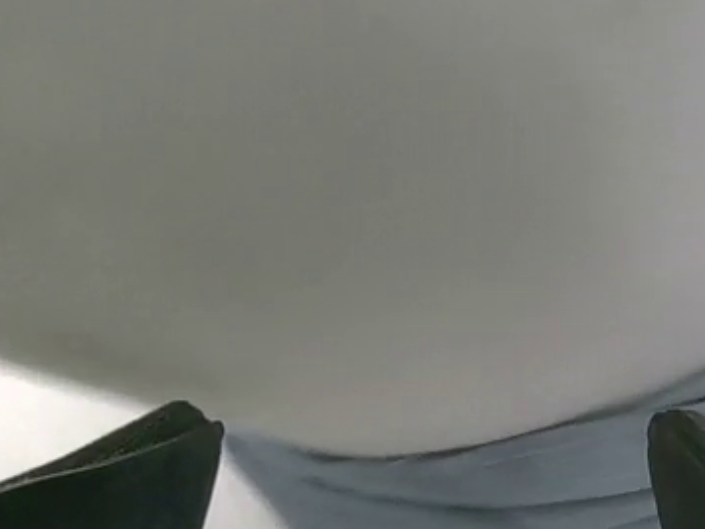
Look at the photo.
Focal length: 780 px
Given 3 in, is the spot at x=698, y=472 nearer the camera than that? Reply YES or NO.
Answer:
NO
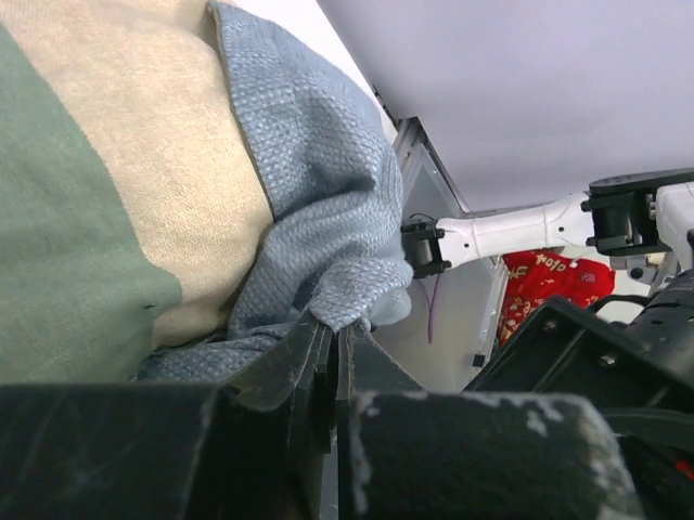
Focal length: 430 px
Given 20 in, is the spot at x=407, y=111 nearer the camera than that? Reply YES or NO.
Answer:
NO
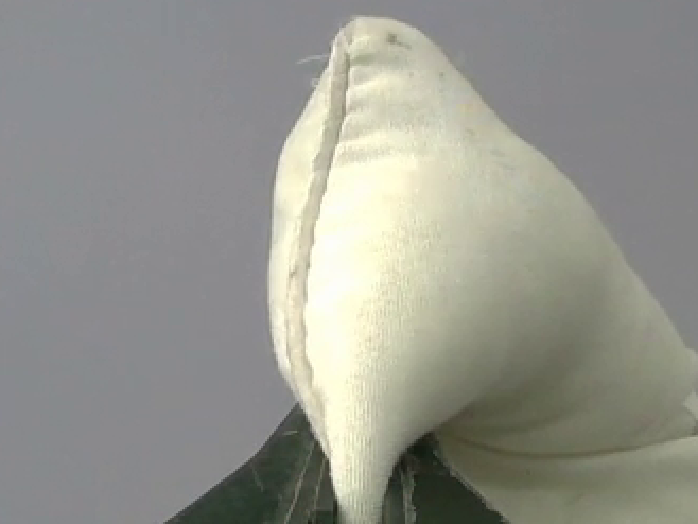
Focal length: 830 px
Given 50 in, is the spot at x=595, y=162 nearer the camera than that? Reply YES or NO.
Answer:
YES
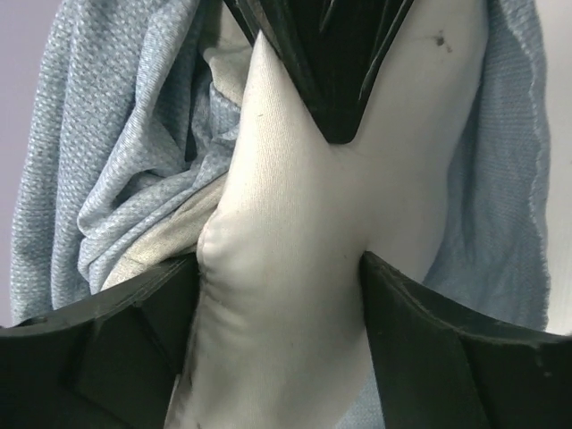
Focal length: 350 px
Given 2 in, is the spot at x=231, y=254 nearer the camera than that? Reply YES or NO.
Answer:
NO
